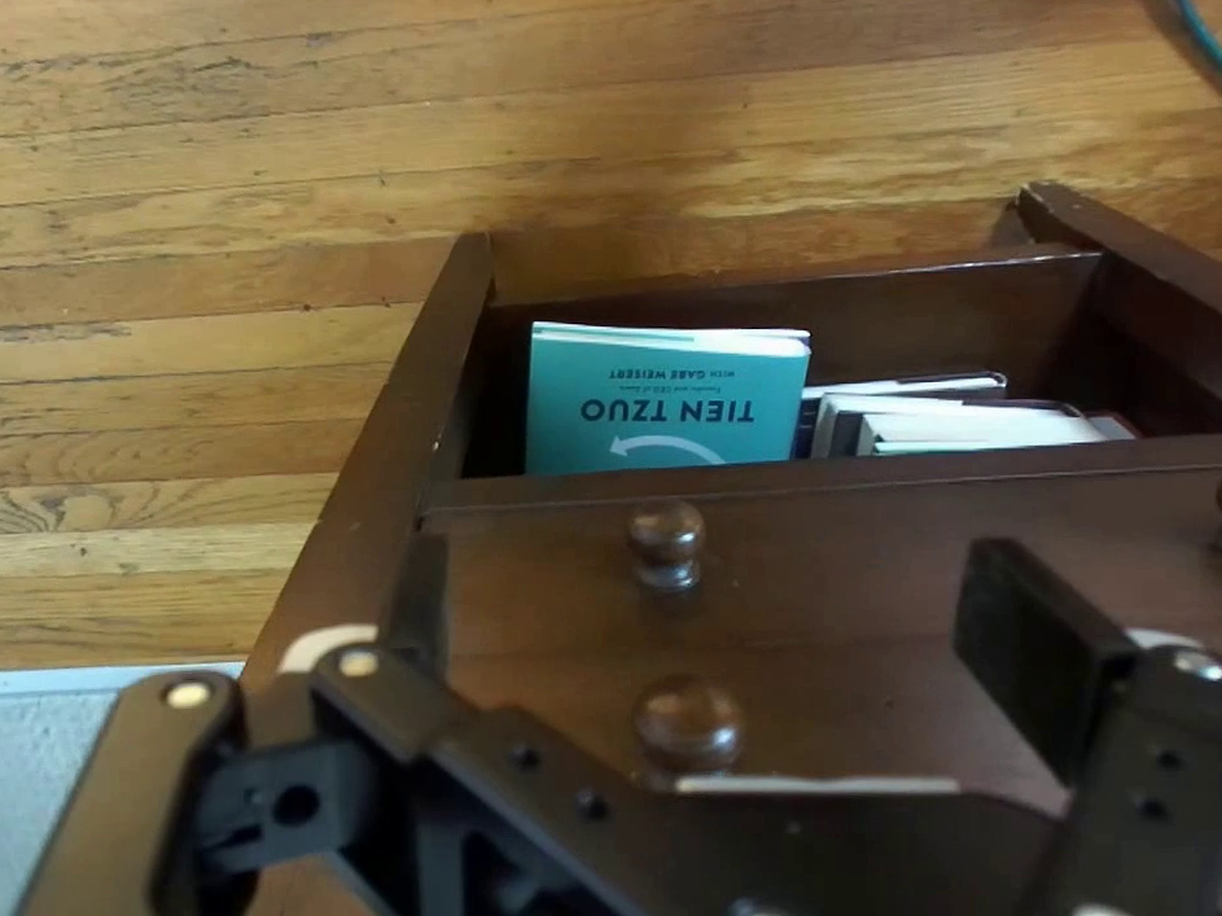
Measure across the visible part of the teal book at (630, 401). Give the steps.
Physical size ~ 16.3 cm
Opposite edges: (527, 398), (800, 406)
Size in pixels = sqrt((800 - 527)**2 + (406 - 398)**2) = 273 px
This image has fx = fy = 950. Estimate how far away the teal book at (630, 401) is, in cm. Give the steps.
Depth = focal length * physical size / size in pixels = 950 * 16.3 / 273 = 56.7 cm
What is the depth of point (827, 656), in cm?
27.1
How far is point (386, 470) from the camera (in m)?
0.407
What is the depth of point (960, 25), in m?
0.678
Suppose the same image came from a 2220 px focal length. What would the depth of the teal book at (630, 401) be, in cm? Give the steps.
Depth = focal length * physical size / size in pixels = 2220 * 16.3 / 273 = 132.5 cm
